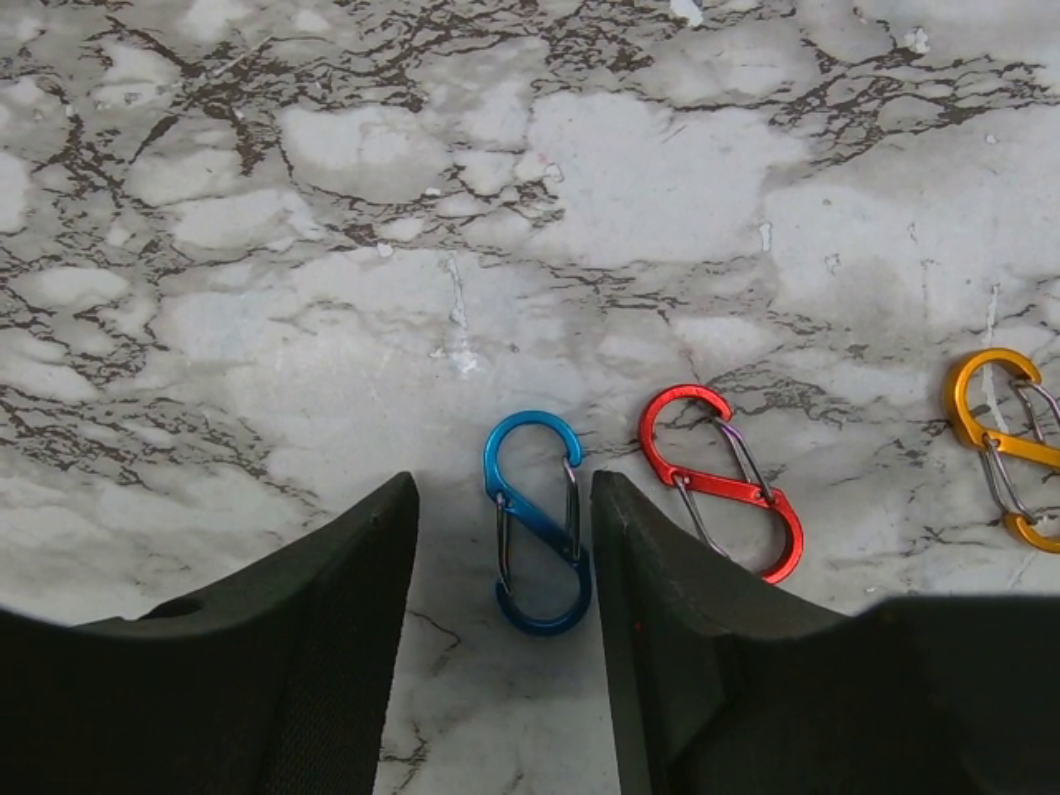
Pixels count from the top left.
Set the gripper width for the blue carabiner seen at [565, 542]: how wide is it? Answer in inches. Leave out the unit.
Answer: 0.7
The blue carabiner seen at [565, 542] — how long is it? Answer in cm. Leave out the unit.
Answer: 5.3
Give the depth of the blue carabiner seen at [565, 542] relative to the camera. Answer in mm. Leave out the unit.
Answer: 152
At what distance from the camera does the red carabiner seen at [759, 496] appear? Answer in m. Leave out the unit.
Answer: 0.149
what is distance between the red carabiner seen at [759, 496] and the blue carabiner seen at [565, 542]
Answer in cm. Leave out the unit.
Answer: 4.6
